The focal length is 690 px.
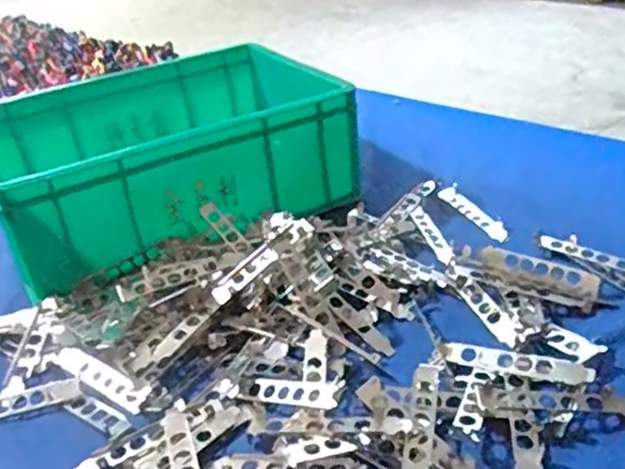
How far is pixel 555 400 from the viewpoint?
0.509m

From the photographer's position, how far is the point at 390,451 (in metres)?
0.486

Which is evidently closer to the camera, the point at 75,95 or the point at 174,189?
the point at 174,189

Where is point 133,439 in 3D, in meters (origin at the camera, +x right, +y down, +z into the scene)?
(-0.138, 0.158, 0.538)

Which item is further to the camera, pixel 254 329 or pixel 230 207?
pixel 230 207

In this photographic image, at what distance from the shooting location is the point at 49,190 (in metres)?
0.675

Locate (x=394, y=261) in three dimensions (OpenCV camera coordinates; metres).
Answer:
(0.083, 0.028, 0.698)

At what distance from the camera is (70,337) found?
65.4cm

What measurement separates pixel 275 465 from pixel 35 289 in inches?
15.14

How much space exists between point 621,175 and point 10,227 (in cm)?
67.9

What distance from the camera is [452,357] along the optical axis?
1.861 feet

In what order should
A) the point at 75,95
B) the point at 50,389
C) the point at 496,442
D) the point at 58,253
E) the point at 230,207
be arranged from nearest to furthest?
the point at 496,442 → the point at 50,389 → the point at 58,253 → the point at 230,207 → the point at 75,95

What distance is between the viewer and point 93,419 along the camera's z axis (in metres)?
0.567

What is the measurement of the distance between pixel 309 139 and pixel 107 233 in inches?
9.73

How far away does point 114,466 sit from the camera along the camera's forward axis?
1.706 ft

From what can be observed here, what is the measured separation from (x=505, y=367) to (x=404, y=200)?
12.22 inches

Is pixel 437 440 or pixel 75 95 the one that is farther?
pixel 75 95

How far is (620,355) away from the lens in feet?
1.812

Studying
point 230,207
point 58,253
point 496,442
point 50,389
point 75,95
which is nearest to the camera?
point 496,442

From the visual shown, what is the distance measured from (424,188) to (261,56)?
357 millimetres

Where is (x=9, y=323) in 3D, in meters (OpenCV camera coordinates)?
(-0.302, 0.089, 0.699)

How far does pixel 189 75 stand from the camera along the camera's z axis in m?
1.009

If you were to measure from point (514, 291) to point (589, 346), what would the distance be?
0.323 feet
